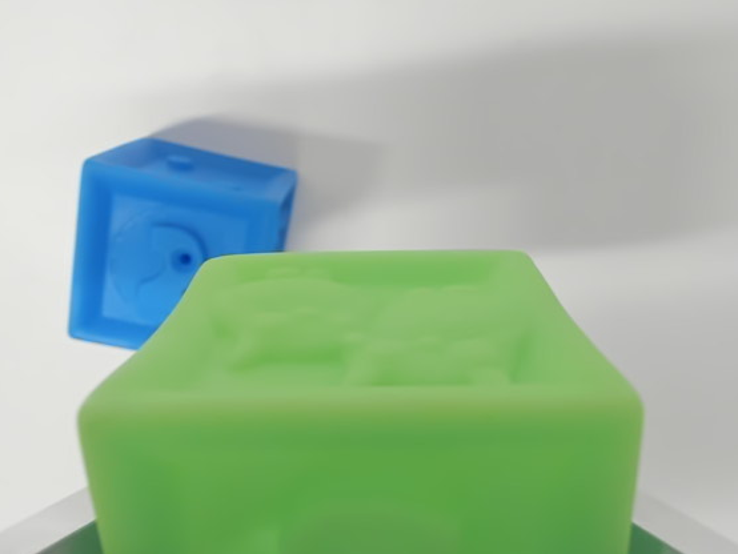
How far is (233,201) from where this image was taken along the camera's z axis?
0.619ft

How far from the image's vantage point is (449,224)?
239mm

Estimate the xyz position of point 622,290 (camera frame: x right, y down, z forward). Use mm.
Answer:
(92, 5, 244)

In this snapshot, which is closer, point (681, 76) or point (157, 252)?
point (157, 252)

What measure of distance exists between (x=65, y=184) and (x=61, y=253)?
2.6cm

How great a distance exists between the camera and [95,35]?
0.223 m

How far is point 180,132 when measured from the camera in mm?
232

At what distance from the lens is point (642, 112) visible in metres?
0.225

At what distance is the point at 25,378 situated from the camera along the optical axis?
262 mm

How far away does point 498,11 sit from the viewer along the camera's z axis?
21.7 centimetres

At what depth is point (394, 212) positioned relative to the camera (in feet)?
0.781

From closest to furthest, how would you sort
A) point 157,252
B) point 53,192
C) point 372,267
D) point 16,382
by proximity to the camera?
point 372,267 → point 157,252 → point 53,192 → point 16,382

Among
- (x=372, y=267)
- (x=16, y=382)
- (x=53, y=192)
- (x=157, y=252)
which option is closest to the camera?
(x=372, y=267)

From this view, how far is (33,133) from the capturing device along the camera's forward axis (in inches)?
9.21

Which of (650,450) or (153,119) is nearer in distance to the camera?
(153,119)

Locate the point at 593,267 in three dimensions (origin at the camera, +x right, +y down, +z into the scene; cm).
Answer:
(8.1, -0.4, 24.2)

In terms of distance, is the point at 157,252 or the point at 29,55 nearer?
the point at 157,252

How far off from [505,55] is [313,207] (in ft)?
0.270

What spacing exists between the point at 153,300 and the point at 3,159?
0.290 feet

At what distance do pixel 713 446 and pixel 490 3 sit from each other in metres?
0.186

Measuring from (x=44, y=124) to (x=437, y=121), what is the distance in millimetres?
134

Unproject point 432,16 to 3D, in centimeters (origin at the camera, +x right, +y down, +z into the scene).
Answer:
(2.1, -8.5, 21.8)
